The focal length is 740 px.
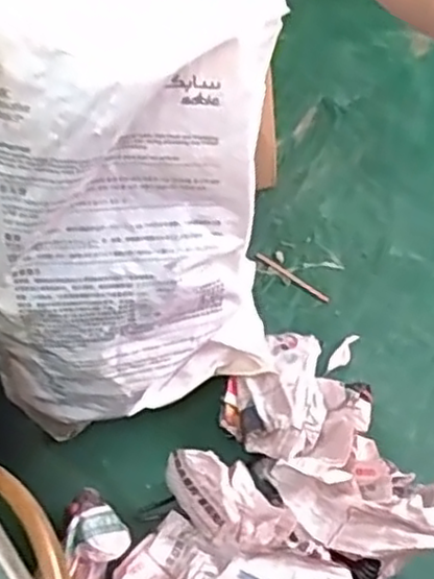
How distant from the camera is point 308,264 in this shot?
1.32 m

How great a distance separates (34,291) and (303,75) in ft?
2.84

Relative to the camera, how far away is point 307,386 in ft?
3.60

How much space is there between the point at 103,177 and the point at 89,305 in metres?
0.15

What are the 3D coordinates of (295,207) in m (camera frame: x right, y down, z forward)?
(0.150, -0.152, 1.400)

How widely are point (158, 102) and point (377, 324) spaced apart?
625 mm

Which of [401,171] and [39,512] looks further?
[401,171]

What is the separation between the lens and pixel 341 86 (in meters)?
1.53

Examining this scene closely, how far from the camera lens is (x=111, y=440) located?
117.4 centimetres

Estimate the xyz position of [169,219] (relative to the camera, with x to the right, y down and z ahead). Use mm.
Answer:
(-53, -78, 860)

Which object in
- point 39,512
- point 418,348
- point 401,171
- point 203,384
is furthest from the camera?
point 401,171

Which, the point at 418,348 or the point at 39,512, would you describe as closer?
the point at 39,512

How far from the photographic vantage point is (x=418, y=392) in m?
1.19

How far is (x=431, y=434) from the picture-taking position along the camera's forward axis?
3.745ft

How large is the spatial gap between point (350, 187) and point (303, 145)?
13.4 centimetres

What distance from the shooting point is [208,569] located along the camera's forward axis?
963 millimetres

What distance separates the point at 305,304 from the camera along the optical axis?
4.210 ft

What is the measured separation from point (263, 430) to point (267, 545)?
17.8 cm

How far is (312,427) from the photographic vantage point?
1.07 meters

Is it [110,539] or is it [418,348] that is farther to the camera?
[418,348]

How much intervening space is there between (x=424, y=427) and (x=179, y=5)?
734 mm

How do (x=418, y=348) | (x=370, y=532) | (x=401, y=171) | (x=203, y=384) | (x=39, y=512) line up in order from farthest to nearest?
1. (x=401, y=171)
2. (x=418, y=348)
3. (x=203, y=384)
4. (x=370, y=532)
5. (x=39, y=512)

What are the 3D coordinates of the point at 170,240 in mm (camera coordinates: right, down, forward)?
(-52, -55, 865)
